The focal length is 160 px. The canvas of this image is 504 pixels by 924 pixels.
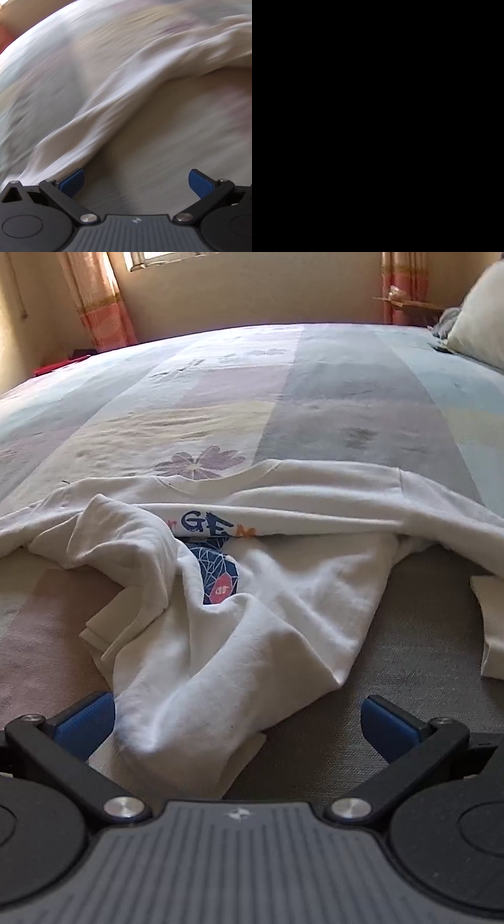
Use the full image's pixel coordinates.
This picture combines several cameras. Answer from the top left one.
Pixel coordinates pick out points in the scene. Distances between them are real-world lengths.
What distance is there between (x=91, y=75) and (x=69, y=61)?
125 millimetres

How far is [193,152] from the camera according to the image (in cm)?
20.0

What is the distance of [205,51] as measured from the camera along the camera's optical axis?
243 mm

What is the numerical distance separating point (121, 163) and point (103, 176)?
0.104ft

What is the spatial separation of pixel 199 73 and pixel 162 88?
7.5 cm

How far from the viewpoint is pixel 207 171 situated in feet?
0.600

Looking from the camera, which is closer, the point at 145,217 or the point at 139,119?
the point at 145,217

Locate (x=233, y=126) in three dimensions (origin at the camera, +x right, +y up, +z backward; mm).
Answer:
(153, 0, -197)

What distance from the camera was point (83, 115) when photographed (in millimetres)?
252

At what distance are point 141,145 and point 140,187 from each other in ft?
0.194

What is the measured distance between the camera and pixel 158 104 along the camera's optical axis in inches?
9.90

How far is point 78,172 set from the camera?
12.9 centimetres

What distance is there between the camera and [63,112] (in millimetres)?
306

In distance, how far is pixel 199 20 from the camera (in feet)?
1.185

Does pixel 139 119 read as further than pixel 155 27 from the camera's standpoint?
No

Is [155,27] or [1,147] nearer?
[1,147]

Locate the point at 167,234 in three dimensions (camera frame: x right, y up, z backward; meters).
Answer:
(0.015, -0.040, -0.050)

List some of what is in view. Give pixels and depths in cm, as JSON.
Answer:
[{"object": "sleeve", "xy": [116, 106], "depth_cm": 24.1}]
